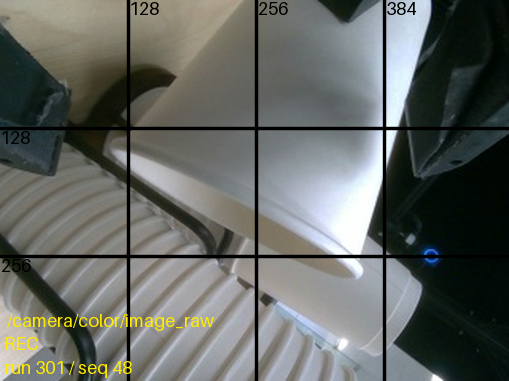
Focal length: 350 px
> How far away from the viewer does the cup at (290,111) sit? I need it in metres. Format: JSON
{"answer_m": 0.084}
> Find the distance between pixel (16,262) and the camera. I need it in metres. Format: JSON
{"answer_m": 0.157}
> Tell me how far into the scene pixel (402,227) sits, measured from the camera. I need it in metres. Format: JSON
{"answer_m": 1.457}
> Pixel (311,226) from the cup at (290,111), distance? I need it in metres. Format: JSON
{"answer_m": 0.028}
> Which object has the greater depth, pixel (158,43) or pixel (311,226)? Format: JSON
{"answer": "pixel (158,43)"}
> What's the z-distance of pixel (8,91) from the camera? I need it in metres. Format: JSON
{"answer_m": 0.072}
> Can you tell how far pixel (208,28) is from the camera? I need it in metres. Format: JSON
{"answer_m": 0.292}
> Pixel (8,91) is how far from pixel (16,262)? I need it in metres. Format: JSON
{"answer_m": 0.113}
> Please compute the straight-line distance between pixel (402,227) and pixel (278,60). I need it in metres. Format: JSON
{"answer_m": 1.520}
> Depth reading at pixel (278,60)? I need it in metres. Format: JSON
{"answer_m": 0.090}
